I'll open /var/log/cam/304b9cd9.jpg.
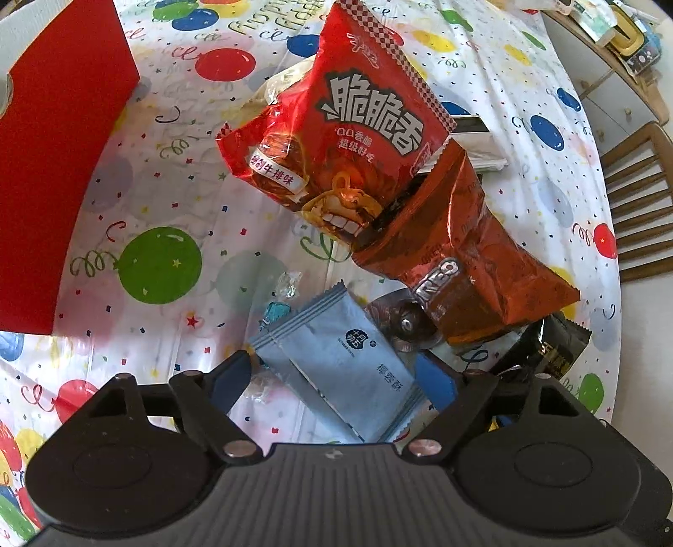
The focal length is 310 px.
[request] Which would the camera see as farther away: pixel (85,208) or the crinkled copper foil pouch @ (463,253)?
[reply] Pixel (85,208) lies farther out.
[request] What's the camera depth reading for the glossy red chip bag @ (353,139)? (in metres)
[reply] Approximately 0.130 m.
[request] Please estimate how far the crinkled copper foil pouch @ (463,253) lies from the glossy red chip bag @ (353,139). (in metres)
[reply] Close to 0.068 m.
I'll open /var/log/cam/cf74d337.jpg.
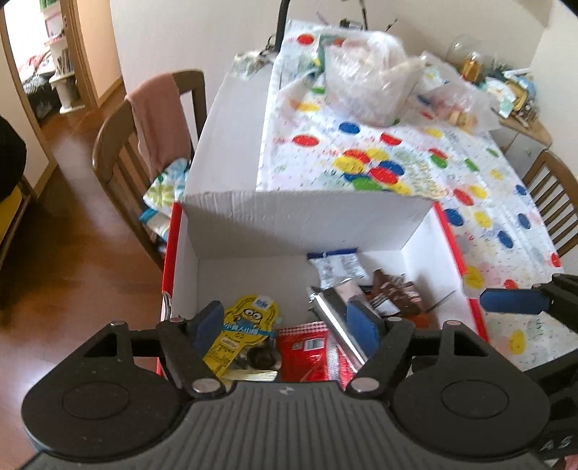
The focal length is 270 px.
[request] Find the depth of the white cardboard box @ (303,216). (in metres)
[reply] Depth: 0.283 m.
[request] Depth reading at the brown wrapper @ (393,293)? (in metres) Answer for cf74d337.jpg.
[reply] Depth: 0.238 m.
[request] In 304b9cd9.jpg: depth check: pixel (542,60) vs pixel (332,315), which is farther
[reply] That would be pixel (542,60).
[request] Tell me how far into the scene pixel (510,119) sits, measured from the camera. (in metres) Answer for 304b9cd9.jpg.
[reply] 0.237 m.
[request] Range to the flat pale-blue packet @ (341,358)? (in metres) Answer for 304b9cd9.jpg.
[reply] Roughly 0.148 m from the viewpoint.
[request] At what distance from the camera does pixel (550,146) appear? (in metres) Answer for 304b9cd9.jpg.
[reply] It's about 0.243 m away.
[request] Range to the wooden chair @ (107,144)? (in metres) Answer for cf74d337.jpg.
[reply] Somewhere near 0.443 m.
